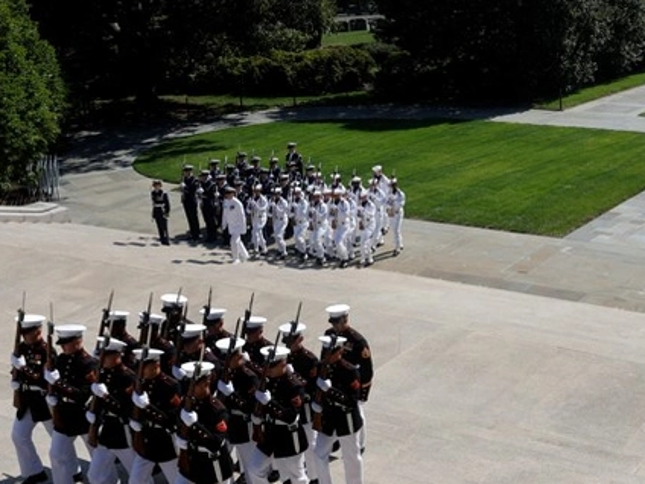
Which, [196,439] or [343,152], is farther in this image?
[343,152]

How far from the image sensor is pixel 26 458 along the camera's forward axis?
10272 mm

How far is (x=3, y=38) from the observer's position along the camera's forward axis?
25728mm

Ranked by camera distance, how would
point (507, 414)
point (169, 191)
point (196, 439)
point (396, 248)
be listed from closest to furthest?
point (196, 439) → point (507, 414) → point (396, 248) → point (169, 191)

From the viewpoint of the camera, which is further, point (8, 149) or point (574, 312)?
point (8, 149)

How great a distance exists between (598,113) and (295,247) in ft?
59.3

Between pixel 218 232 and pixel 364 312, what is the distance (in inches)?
293

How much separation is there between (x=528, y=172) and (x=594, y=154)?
3.00 m

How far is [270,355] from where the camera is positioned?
9.43 metres

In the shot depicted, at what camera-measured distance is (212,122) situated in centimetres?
3710

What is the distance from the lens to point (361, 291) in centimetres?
1761

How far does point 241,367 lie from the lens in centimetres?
931

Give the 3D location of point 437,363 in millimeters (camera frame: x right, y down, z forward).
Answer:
(1515, 1593, 13713)

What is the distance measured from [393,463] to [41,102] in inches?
683

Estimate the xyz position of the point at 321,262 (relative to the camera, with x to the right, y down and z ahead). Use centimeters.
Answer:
(0, 41, 2087)

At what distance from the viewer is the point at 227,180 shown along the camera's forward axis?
22387 millimetres

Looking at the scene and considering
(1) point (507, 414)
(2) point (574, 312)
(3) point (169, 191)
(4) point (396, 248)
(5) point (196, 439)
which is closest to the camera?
(5) point (196, 439)

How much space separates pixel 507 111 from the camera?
121ft

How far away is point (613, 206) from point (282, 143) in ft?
38.6

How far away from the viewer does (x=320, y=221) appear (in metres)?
20.9

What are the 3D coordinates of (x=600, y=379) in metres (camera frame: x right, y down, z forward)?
(3.44, 1.71, 12.75)

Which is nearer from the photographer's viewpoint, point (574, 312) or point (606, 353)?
point (606, 353)

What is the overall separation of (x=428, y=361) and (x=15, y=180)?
14865 millimetres
